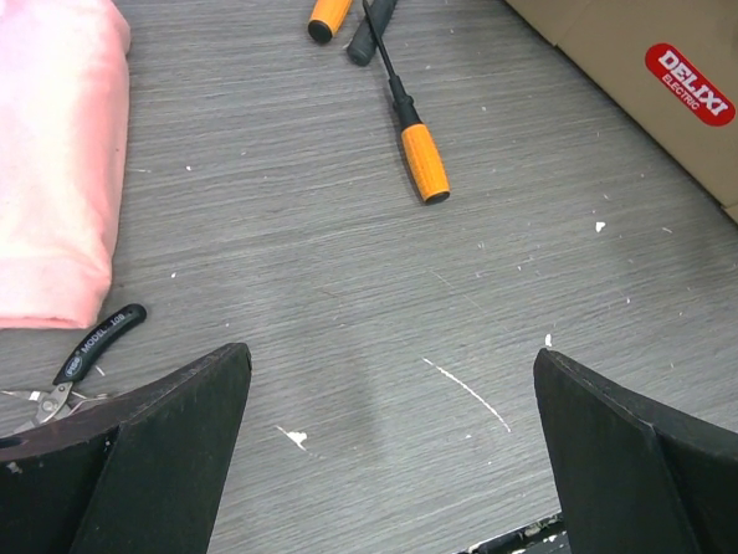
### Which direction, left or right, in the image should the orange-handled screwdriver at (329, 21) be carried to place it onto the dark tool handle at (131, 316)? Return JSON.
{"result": "left"}

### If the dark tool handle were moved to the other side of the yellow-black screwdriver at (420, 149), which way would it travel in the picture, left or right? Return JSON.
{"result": "right"}

